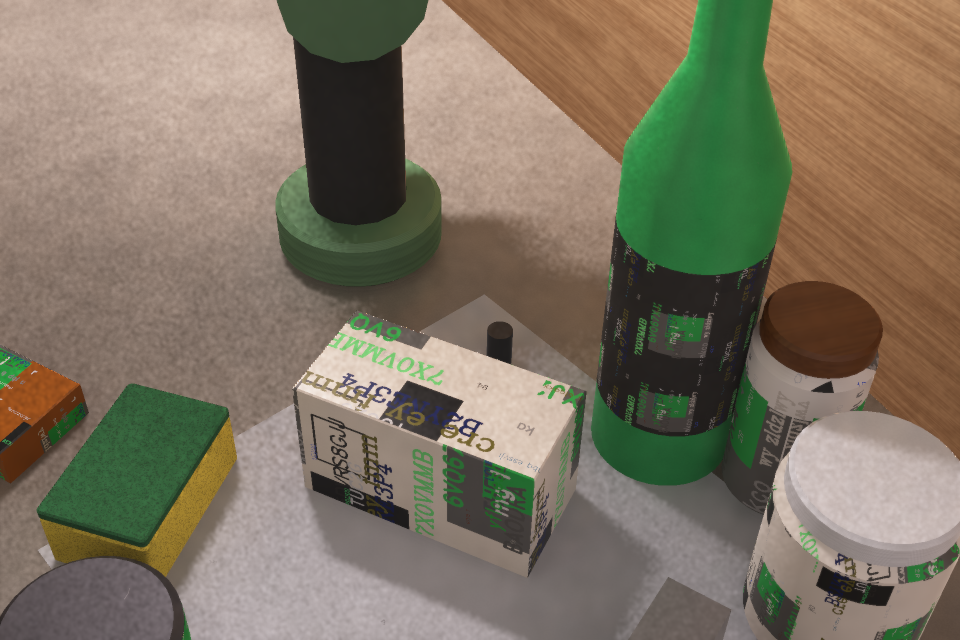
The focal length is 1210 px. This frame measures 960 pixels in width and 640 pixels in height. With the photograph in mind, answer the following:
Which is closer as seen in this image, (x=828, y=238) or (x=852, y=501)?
(x=852, y=501)

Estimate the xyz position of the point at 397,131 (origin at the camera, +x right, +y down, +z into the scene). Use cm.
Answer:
(-4.9, -11.3, 72.3)

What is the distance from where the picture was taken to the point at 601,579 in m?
0.604

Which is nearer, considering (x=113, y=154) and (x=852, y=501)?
(x=852, y=501)

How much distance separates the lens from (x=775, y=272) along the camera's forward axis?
1.046 m

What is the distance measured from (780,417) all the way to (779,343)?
42 mm

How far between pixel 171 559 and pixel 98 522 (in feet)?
0.147

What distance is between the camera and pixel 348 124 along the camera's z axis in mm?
698

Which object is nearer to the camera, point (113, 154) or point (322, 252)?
point (322, 252)

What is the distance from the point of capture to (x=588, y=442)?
2.196 feet

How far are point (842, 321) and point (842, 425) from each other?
2.19 inches

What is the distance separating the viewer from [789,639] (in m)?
0.550

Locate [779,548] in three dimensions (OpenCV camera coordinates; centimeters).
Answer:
(13.1, 10.0, 53.0)

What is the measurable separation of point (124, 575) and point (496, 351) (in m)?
0.244

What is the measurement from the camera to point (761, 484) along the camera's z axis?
614mm

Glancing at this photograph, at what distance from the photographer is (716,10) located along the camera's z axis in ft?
1.588

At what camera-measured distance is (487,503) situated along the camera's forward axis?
0.578m
